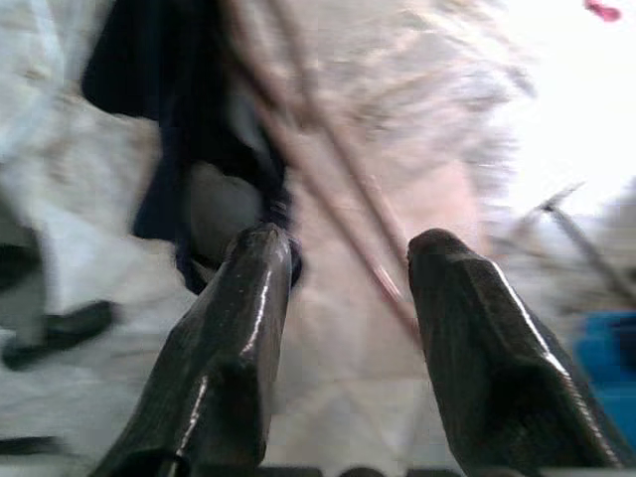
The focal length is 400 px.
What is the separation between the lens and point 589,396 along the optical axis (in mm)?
62

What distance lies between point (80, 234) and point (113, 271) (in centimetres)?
10.8

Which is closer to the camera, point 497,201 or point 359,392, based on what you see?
point 359,392

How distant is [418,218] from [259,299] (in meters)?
0.986

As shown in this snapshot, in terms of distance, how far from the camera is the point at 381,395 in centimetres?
80.5

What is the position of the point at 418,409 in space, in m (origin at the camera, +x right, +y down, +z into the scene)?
(0.202, 0.354, 0.807)

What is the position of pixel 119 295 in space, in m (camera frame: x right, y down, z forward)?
(-0.391, 0.123, 0.791)

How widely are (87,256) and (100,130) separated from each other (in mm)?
318

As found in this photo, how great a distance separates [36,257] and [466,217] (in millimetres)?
934

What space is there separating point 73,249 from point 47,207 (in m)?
0.113

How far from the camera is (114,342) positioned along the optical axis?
0.760m

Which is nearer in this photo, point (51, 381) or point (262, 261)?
point (262, 261)

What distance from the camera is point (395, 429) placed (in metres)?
0.784

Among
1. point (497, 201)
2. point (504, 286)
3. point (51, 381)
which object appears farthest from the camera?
point (497, 201)

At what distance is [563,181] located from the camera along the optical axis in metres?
1.232

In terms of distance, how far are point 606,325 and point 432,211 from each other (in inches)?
17.38

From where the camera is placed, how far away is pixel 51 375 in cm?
71.7

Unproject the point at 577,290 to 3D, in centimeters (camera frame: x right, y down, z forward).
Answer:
(65.6, 14.5, 101.5)

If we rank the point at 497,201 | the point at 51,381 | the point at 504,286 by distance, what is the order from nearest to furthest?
the point at 504,286 < the point at 51,381 < the point at 497,201

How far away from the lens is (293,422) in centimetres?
75.6

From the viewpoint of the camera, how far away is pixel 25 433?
0.653m

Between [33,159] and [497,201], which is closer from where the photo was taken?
[33,159]

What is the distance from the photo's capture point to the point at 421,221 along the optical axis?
3.316 feet
